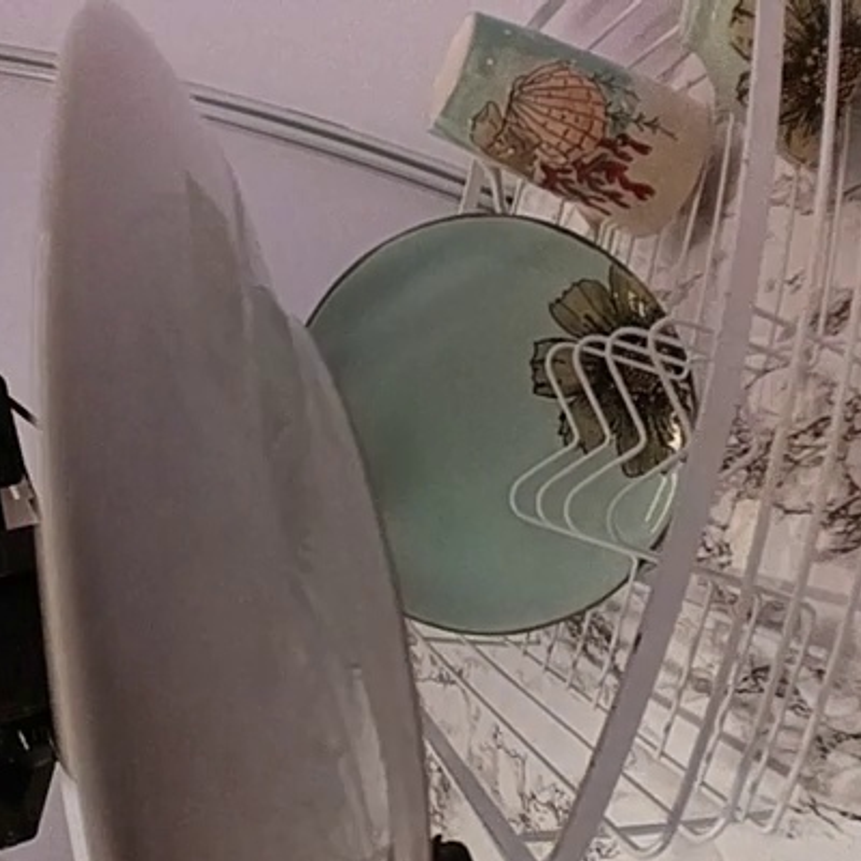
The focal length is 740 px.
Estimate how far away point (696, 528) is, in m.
0.16
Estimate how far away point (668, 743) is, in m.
0.30
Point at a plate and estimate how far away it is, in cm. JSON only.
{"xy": [435, 332], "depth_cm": 35.3}
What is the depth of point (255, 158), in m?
0.74
